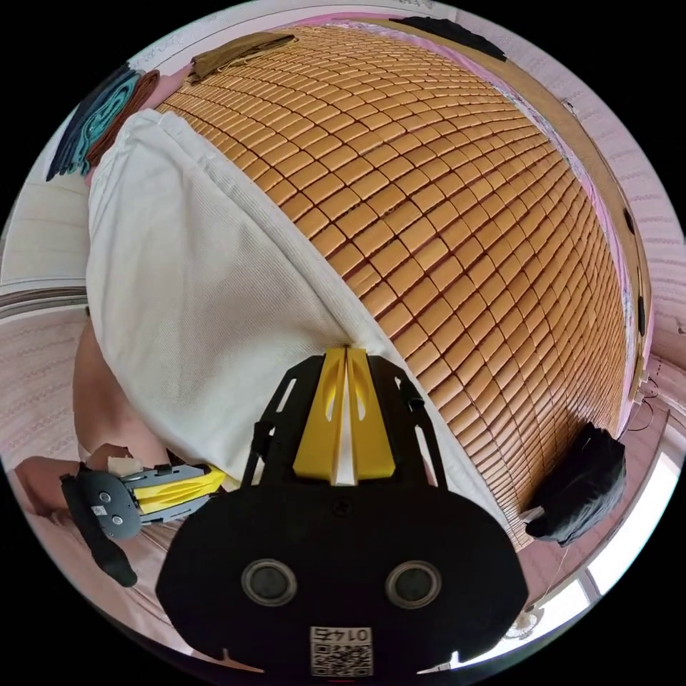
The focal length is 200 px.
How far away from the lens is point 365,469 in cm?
6.0

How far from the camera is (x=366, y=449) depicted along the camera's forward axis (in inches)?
2.60

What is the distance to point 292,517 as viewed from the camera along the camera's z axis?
41 mm

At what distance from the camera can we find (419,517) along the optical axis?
0.132 feet

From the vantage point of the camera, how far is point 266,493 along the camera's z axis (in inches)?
1.82

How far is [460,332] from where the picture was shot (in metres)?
0.162

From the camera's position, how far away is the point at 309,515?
4.2cm
